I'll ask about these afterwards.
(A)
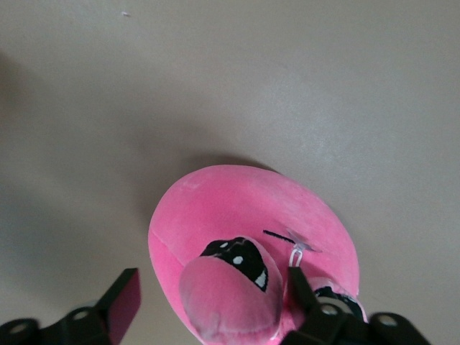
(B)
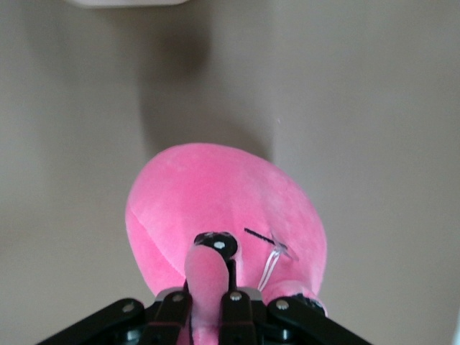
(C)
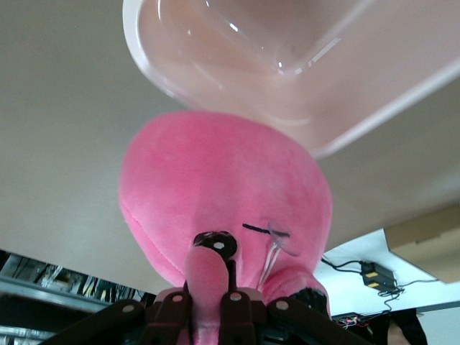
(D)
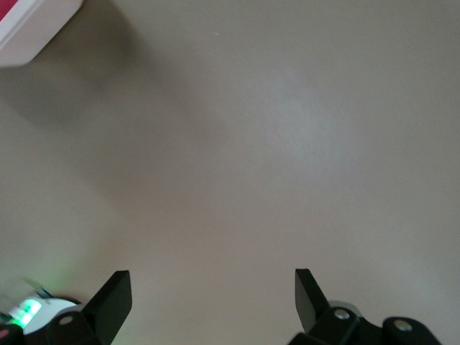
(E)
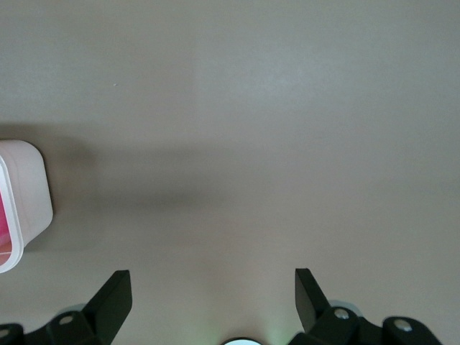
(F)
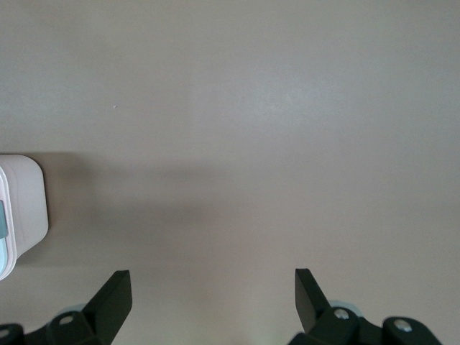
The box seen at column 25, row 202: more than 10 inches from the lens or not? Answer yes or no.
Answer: Yes.
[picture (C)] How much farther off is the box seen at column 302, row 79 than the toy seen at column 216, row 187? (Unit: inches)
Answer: Roughly 7.4 inches.
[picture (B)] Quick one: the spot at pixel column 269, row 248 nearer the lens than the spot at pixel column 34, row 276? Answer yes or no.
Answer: Yes.
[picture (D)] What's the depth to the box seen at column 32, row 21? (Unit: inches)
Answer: It's roughly 13.4 inches from the lens.
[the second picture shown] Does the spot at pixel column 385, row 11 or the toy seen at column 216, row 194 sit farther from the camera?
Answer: The spot at pixel column 385, row 11.
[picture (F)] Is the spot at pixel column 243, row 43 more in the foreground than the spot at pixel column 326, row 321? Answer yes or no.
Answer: No.
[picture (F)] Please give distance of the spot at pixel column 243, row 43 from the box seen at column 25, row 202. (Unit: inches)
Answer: Looks like 20.1 inches.
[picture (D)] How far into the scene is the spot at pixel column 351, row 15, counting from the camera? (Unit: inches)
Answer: I'd estimate 16.8 inches.
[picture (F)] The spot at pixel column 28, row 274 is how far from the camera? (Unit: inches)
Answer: That's 24.8 inches.
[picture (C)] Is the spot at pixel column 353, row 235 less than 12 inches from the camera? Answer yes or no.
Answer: No.
